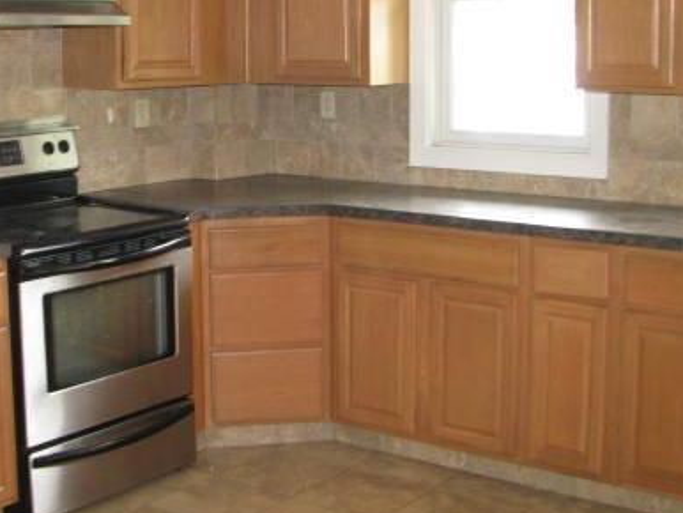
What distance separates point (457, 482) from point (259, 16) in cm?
197

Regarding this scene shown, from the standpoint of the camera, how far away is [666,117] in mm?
4182

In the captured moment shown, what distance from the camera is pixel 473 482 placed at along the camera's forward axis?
4123 millimetres

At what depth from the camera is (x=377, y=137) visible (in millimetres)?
4884

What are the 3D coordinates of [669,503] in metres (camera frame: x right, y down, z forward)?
(1.02, 0.76, 3.83)

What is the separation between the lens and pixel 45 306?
3632mm

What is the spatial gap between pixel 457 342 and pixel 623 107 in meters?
1.02

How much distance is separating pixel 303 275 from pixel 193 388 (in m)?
0.57

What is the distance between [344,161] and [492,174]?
0.69m

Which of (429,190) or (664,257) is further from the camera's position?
(429,190)

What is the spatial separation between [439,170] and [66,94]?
1480mm

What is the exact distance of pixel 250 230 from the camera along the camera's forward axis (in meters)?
4.27

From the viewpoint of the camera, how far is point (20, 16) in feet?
12.3

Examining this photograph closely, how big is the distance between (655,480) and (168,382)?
1614 millimetres

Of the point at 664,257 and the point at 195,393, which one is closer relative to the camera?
the point at 664,257

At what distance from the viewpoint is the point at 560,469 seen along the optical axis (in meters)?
3.97

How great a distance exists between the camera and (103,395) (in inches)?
152

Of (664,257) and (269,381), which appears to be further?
(269,381)

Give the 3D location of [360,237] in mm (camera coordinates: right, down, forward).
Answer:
(65, -66, 4253)

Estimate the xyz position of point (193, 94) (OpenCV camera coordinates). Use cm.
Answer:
(-62, -68, 496)

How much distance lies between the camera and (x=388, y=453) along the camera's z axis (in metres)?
4.38
